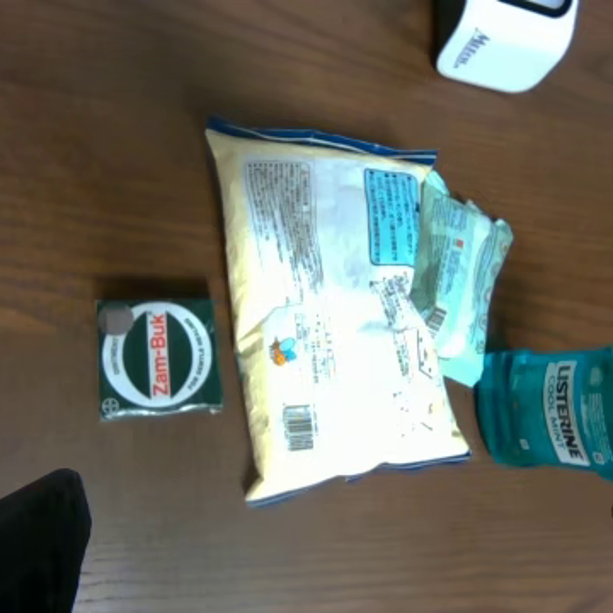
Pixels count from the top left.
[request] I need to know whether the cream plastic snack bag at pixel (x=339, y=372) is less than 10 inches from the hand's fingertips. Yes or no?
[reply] Yes.
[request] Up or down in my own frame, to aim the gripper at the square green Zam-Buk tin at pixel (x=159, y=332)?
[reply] Down.
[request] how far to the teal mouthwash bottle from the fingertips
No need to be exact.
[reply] 9 inches.
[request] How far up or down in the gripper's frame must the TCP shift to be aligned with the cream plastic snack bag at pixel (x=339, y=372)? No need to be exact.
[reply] 4 inches down.
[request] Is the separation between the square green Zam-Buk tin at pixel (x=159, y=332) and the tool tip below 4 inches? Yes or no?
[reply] No.
